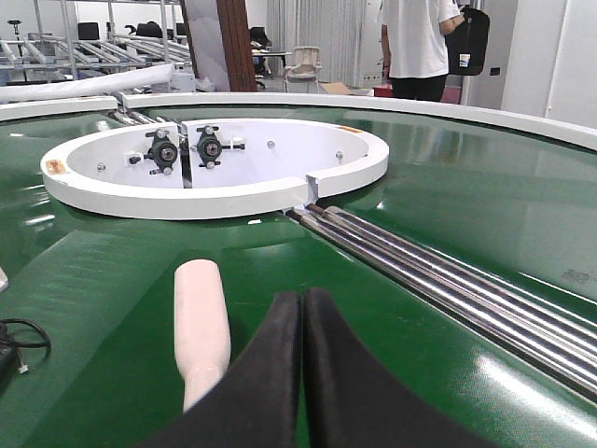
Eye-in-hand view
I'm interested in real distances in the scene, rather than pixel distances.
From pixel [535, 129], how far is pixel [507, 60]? About 259.0 centimetres
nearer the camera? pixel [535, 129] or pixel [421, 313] Pixel [421, 313]
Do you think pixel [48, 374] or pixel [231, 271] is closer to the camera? Pixel [48, 374]
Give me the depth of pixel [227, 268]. About 52.2 centimetres
